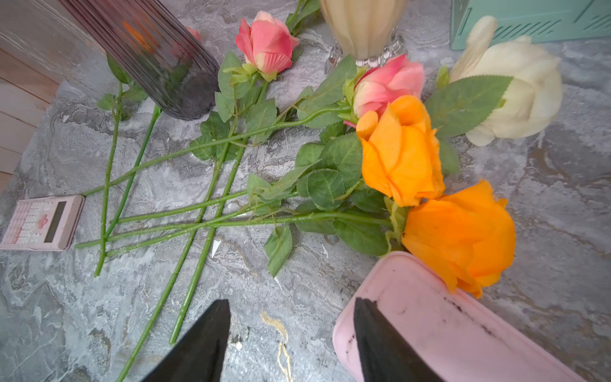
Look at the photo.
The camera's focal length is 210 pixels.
What depth does the camera see pixel [504, 80] at in millimetres? A rough figure will do. -> Approx. 159 millimetres
What depth does the camera see pixel [453, 56] at in millimetres? A rough figure will do. -> Approx. 224 millimetres
What depth does the camera see pixel [208, 164] at in millimetres? A rough figure will do. -> Approx. 291 millimetres
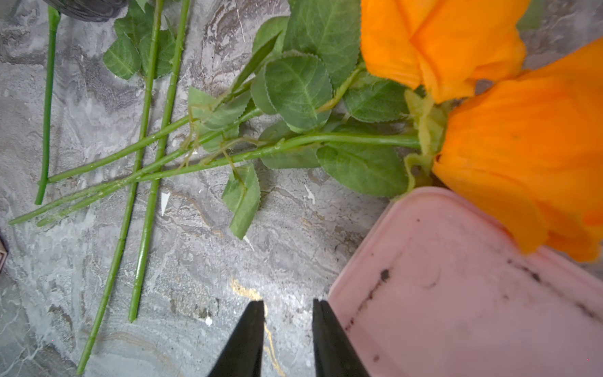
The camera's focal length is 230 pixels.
What depth does the camera see pixel [317, 139] at in millimetres? A rough figure will do. -> Approx. 118 millimetres
What depth does the camera see pixel [258, 256] at in millimetres? A rough figure will do. -> Approx. 160 millimetres
What depth does the camera see pixel [497, 291] at in millimetres? A rough figure will do. -> Approx. 94 millimetres
